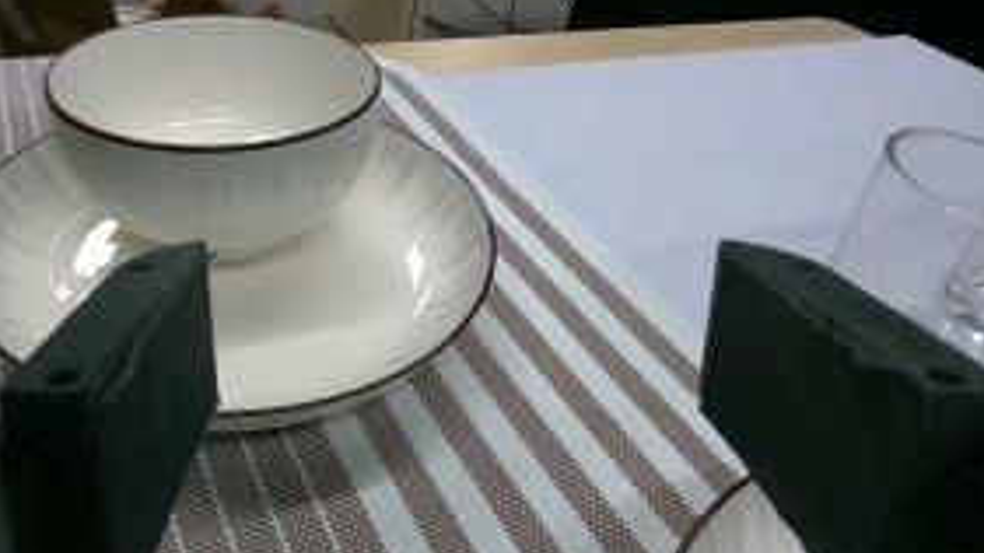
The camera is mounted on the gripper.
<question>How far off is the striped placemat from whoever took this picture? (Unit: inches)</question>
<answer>8.5 inches.</answer>
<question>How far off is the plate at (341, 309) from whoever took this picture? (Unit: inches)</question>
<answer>10.7 inches.</answer>
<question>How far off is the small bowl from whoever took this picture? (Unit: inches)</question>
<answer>12.2 inches.</answer>
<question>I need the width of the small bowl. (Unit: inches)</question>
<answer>3.9 inches.</answer>
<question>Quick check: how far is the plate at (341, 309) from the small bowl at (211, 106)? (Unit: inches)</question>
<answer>4.1 inches.</answer>
